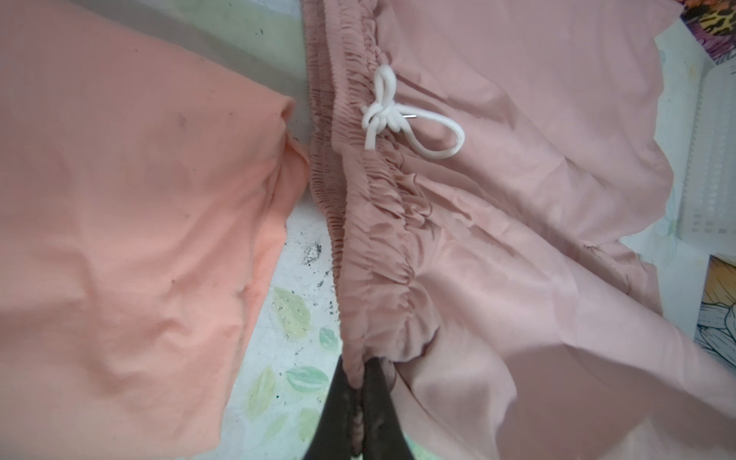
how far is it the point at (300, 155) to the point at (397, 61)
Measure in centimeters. 9.4 cm
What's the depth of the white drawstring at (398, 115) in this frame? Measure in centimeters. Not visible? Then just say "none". 16.9 cm
